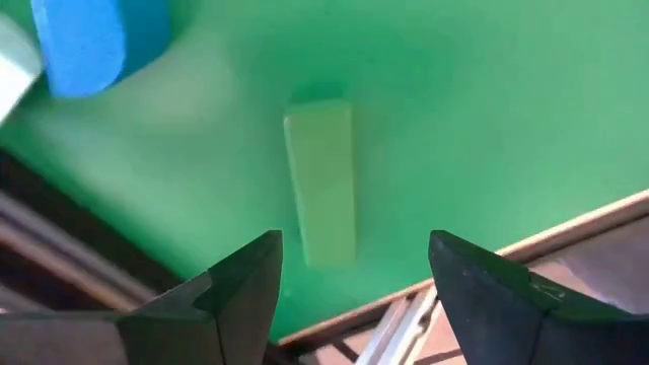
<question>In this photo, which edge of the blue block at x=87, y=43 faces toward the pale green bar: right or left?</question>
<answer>right</answer>
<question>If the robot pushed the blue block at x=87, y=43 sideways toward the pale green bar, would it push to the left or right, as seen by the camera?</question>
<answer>right</answer>
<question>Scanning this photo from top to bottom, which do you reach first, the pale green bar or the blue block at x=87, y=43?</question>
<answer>the blue block</answer>
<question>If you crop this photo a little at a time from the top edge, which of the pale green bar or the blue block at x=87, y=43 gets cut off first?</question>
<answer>the blue block</answer>
